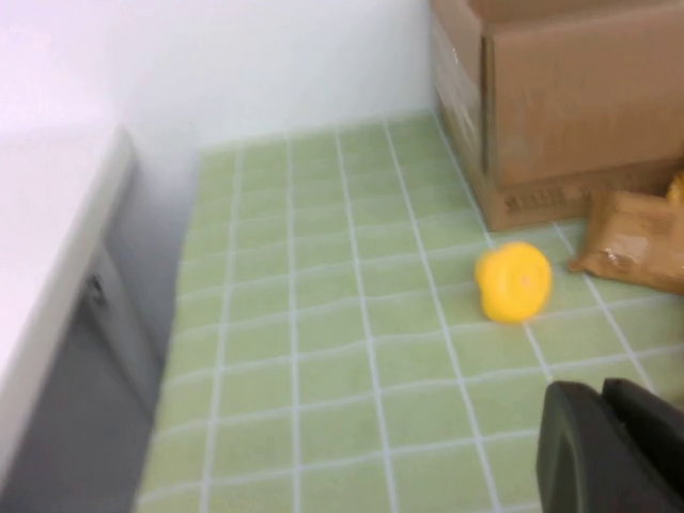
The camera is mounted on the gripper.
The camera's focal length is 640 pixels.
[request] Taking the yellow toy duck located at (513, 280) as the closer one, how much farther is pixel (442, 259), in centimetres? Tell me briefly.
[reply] 6.5cm behind.
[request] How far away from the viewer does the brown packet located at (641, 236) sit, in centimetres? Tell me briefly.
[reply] About 38.5cm from the camera.
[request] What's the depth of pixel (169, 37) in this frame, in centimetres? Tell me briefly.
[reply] Maybe 53.7cm.
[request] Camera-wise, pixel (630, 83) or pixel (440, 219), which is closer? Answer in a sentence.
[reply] Pixel (630, 83) is closest.
